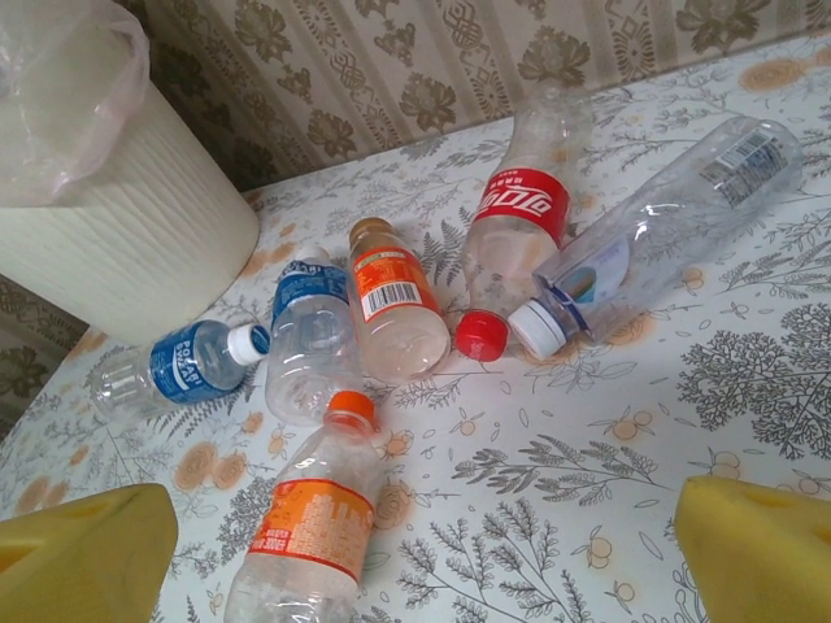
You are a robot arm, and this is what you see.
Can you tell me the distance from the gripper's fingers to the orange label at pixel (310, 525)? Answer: 183 millimeters
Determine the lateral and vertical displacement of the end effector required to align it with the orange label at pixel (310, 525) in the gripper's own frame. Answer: left by 55 millimeters and down by 132 millimeters
